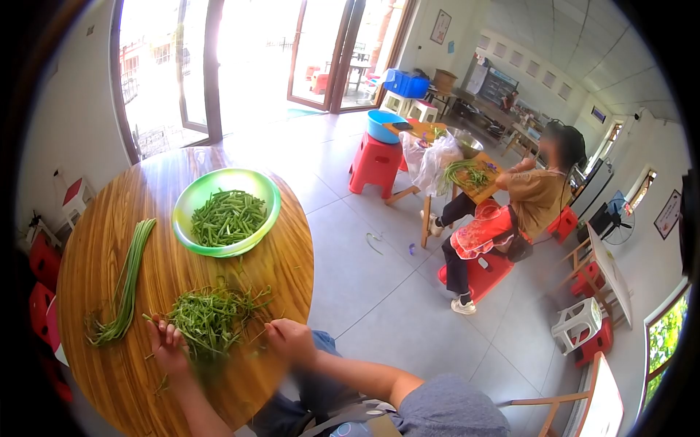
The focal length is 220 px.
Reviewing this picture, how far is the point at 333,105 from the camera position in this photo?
2.693 meters

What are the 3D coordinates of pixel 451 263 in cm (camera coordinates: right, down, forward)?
(58.5, 23.3, 127.4)

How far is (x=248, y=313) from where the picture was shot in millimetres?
414

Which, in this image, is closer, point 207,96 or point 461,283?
point 461,283

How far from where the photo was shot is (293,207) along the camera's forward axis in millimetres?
641

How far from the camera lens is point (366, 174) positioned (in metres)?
1.701

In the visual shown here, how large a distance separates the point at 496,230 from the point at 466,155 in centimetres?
53.4

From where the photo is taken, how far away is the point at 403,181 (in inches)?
79.39

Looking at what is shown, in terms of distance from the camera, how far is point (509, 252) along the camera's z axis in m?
0.961

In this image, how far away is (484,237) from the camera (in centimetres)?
103.7

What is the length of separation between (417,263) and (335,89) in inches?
93.76

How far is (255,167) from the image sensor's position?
82.47 inches

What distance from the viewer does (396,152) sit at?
5.398ft

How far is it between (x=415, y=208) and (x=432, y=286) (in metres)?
0.728

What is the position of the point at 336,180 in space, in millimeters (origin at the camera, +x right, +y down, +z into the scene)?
(-184, -412, 2019)

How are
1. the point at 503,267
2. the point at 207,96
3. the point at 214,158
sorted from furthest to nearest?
the point at 207,96 → the point at 503,267 → the point at 214,158

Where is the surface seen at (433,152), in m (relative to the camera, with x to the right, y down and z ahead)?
(0.425, -0.399, 1.138)

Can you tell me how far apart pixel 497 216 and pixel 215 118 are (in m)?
2.257

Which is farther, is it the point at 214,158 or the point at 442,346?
the point at 442,346

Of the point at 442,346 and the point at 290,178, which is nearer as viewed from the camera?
the point at 442,346

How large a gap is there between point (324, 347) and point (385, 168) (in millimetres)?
1419

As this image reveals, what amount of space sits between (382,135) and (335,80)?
5.193 ft

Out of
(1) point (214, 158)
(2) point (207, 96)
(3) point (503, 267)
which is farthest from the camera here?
(2) point (207, 96)
